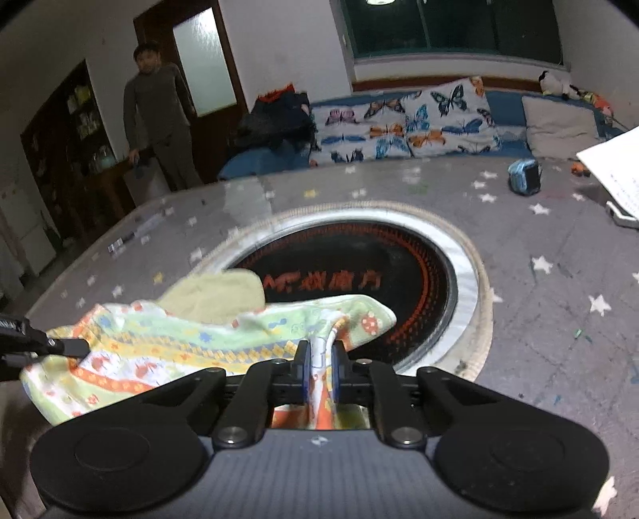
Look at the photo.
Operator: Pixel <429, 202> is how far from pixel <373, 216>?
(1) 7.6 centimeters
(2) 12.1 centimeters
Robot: (1)
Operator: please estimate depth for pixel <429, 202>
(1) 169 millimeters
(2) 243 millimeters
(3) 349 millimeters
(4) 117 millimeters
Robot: (3)
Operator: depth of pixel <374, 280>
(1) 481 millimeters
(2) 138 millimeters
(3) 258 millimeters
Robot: (3)
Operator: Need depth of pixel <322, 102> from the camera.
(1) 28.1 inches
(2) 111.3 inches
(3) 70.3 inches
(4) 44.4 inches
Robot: (3)
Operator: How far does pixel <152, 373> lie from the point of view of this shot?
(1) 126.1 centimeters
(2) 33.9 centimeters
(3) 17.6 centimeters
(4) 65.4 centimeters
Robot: (3)
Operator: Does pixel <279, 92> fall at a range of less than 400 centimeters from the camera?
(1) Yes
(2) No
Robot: (1)
